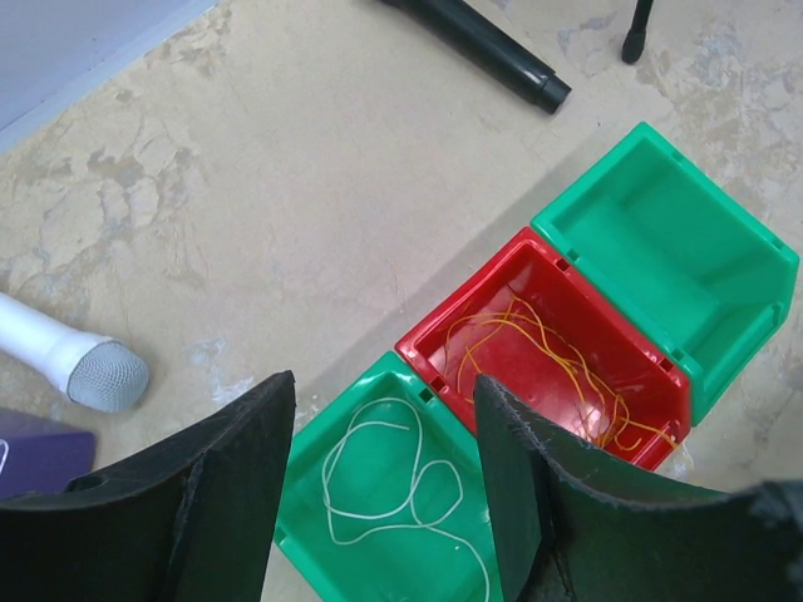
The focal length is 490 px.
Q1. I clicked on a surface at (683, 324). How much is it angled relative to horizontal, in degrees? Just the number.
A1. 1

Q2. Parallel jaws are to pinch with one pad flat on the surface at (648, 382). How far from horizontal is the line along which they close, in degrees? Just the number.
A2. 2

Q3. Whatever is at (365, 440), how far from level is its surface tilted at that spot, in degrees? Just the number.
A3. 2

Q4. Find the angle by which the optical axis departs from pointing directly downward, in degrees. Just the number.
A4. 15

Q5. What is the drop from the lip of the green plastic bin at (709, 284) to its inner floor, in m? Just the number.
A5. 0.078

